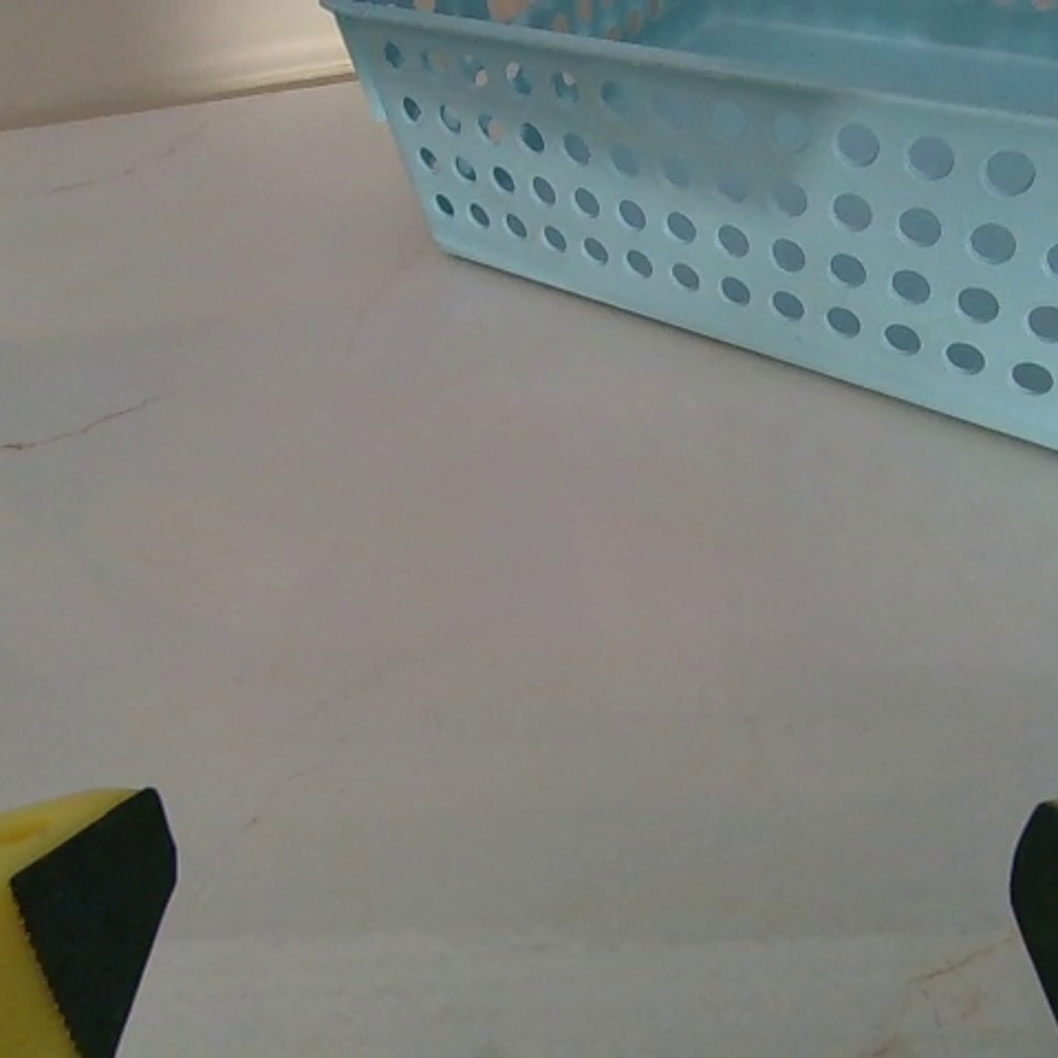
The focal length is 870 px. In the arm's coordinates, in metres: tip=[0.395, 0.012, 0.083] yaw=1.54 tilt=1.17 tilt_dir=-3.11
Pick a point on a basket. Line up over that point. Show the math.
Basket: pixel (913, 243)
Where the gripper would land: (641, 988)
Gap right in the image ~ 0.068 m
Gap up in the image ~ 0.132 m
Image right, in the arm's axes = (cos(yaw), sin(yaw)) = (cos(1.54), sin(1.54)) = (0.031, 1.000)
Image up, in the arm's axes = (-sin(yaw), cos(yaw)) = (-1.000, 0.031)
Move = gap right * image right + gap up * image up = 0.068 * (0.031, 1.000) + 0.132 * (-1.000, 0.031) = (-0.130, 0.072) m
New position = tip + move = (0.395, 0.012) + (-0.130, 0.072) = (0.265, 0.084) m
Length of the move = sqrt((-0.130)**2 + 0.072**2) = 0.149 m
Lined up to begin with (within 0.02 m)? 0.149 >= 0.02, so no
